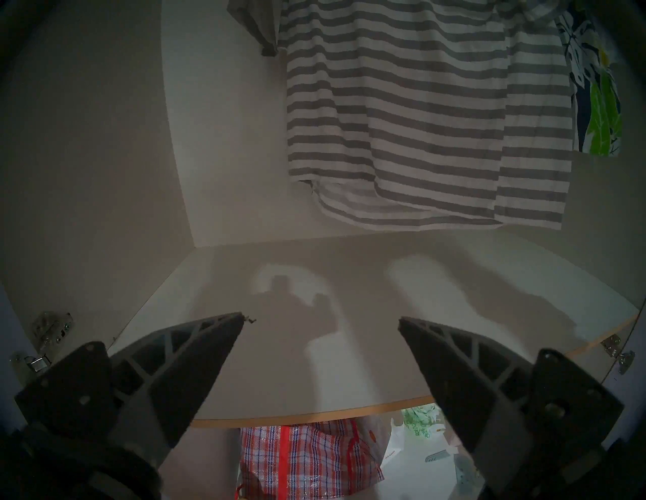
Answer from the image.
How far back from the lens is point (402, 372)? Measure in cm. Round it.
28 cm.
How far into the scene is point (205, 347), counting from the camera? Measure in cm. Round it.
8 cm.
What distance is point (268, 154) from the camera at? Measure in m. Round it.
0.61 m.
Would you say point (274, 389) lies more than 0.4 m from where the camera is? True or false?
False.
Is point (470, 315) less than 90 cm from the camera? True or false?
True.
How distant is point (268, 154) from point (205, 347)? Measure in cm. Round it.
60 cm.
